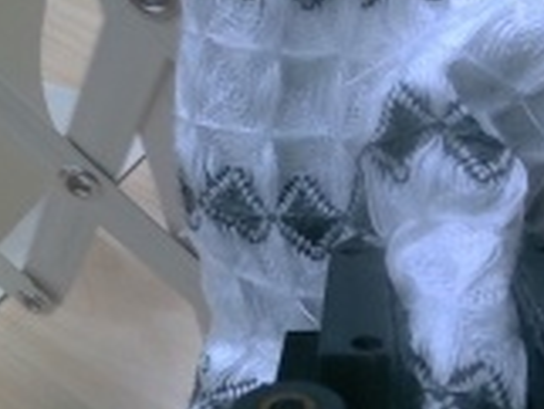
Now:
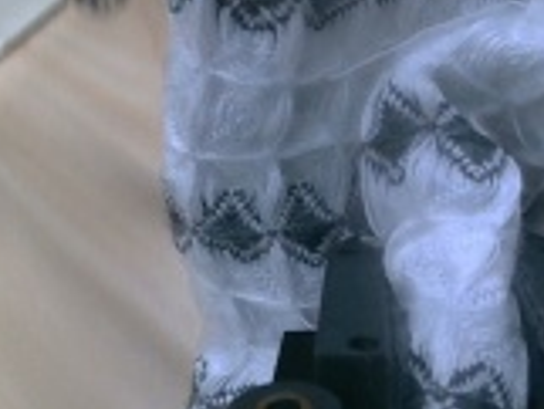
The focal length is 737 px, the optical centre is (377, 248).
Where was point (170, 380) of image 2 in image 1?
out of view
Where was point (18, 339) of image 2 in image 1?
out of view
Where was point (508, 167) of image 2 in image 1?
moved
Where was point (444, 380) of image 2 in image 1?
moved
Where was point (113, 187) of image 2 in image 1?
out of view
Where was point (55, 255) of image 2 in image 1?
out of view
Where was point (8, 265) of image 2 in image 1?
out of view
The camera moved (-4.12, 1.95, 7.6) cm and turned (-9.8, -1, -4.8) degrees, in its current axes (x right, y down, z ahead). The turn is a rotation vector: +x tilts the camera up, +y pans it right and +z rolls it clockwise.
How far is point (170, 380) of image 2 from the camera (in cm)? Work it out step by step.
Match in image 1: out of view, so can't triangulate
Depth ≈ 14.7 cm
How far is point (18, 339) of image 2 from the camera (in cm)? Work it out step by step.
Match in image 1: out of view, so can't triangulate
Depth ≈ 15.1 cm
